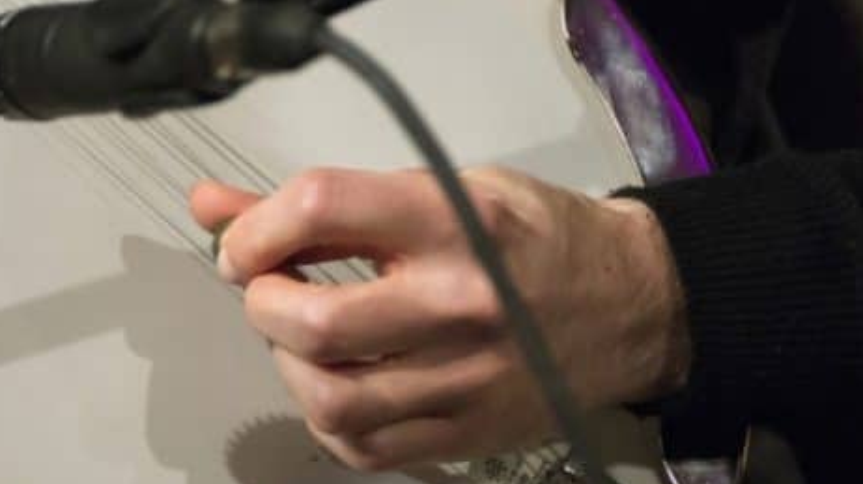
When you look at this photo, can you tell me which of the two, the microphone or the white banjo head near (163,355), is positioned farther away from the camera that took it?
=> The white banjo head is farther.
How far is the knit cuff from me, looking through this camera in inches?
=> The depth is 41.1 inches.
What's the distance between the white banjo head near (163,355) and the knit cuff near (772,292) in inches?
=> Around 7.5 inches, point to point.
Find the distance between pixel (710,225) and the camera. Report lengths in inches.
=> The camera is 41.3 inches from pixel (710,225).
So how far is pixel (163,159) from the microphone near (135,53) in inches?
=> Close to 10.4 inches.
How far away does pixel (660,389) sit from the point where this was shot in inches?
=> 41.8 inches.
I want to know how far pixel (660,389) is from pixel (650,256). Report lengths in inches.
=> approx 1.7 inches
